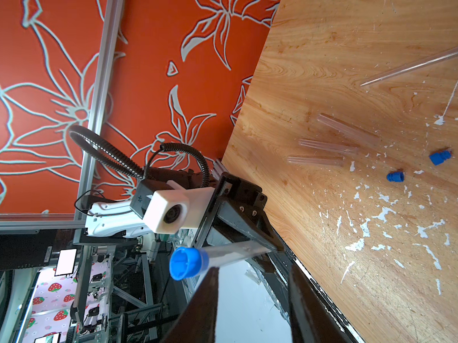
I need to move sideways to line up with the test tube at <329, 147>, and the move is 164 millimetres right.
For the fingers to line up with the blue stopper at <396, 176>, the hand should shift 229 millimetres right.
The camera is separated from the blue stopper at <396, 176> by 312 millimetres.
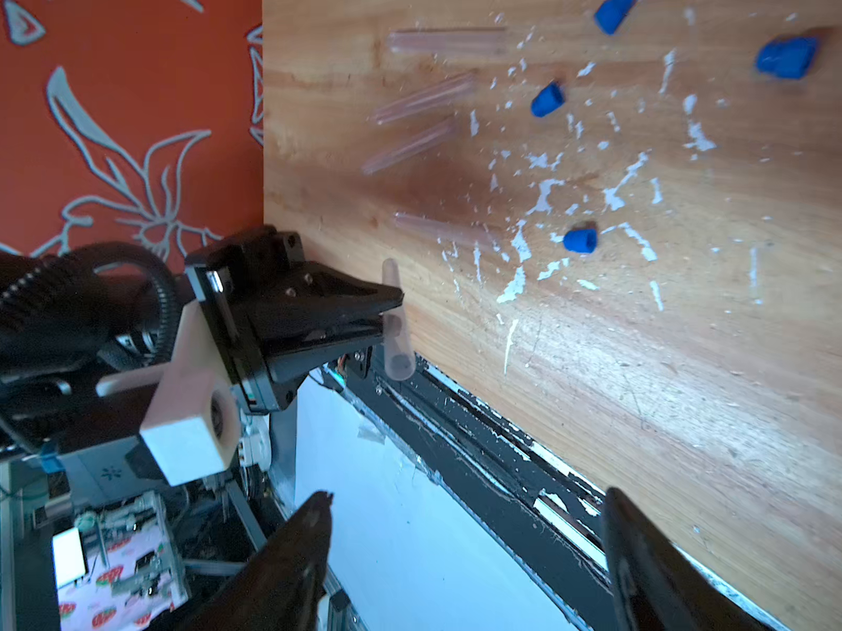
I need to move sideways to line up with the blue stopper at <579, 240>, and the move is 77 millimetres right.
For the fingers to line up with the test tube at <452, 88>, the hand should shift 17 millimetres left.
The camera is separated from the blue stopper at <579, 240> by 252 millimetres.
